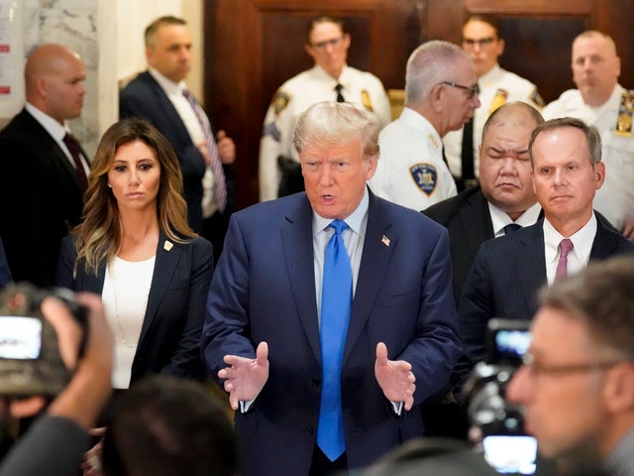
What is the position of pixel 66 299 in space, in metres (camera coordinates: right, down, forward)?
(-0.41, 0.10, 4.31)

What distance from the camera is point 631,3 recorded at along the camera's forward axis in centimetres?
1737

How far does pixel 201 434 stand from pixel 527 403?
2.21ft

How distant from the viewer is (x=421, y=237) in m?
8.12

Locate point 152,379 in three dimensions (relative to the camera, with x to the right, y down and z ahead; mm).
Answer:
(-268, 230, 4235)

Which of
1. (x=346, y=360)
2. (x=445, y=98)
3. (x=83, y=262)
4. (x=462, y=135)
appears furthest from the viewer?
(x=462, y=135)

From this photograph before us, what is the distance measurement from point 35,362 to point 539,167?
4.39 m

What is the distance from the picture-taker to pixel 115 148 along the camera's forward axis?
31.4 ft

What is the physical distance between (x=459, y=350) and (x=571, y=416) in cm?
382

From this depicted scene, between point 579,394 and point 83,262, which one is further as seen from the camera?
point 83,262

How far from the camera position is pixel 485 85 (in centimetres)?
1615

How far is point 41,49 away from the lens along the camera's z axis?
13.5 m

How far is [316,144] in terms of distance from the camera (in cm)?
812

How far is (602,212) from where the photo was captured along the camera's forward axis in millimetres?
13534

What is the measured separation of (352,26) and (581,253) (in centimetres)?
958

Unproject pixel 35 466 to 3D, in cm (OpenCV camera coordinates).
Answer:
(-41, 34, 382)

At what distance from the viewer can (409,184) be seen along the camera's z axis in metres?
10.7

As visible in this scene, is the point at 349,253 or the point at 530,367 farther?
the point at 349,253

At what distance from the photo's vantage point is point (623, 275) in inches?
163

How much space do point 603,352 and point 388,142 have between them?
6.93 metres

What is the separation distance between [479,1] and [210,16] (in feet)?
6.05

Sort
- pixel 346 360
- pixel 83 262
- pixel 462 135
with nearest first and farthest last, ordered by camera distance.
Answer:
pixel 346 360, pixel 83 262, pixel 462 135

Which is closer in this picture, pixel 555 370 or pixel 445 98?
pixel 555 370
